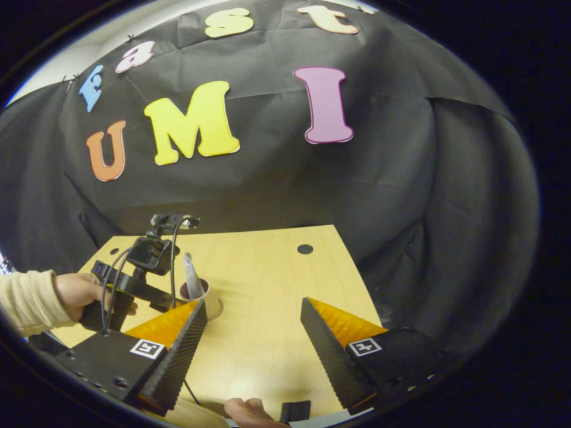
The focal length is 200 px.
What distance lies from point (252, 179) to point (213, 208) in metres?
0.205

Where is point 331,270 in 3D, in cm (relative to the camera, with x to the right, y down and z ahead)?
(13.7, 18.2, 51.7)

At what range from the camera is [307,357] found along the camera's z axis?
0.897 ft

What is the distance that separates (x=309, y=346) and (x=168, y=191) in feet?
2.452

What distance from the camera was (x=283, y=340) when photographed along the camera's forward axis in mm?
318

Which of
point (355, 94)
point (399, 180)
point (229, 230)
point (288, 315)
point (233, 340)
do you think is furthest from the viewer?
point (229, 230)

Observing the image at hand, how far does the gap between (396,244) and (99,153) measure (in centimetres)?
151.5

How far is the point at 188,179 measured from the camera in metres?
0.630

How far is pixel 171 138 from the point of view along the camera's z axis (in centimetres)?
56.4

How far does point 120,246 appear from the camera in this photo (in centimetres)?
64.7

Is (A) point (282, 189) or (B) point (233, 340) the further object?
(A) point (282, 189)

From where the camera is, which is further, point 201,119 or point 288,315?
point 201,119

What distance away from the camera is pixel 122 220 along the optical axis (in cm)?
69.9

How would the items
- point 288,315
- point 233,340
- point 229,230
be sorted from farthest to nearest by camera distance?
point 229,230, point 288,315, point 233,340

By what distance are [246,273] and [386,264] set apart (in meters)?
0.681

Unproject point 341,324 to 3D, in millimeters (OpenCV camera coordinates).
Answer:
(39, 79, 100)

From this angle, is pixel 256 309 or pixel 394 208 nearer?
pixel 256 309

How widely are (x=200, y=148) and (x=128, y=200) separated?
0.466 m

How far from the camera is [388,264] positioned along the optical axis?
0.815 metres

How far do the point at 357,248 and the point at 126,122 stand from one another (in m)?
1.185

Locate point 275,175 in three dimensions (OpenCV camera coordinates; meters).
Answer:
(-0.032, -0.142, 0.614)

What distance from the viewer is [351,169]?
1.974ft

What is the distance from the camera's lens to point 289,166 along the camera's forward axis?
59.6cm
